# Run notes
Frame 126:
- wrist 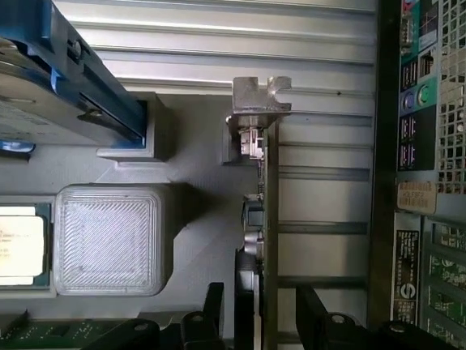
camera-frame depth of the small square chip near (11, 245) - 197 millimeters
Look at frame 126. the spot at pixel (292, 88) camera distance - 230 millimeters
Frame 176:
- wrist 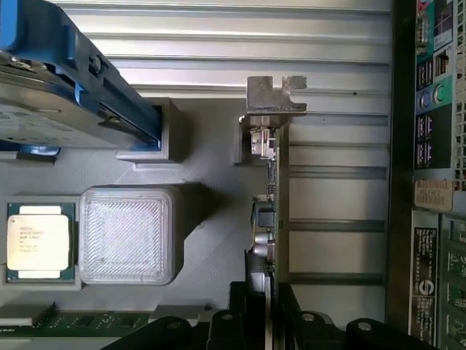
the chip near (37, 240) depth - 212 millimeters
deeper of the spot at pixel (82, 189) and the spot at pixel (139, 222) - the spot at pixel (82, 189)
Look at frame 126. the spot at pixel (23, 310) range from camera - 208 millimeters
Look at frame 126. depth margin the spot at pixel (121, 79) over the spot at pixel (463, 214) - 73 millimeters
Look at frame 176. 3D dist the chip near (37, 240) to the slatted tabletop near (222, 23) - 200 millimeters
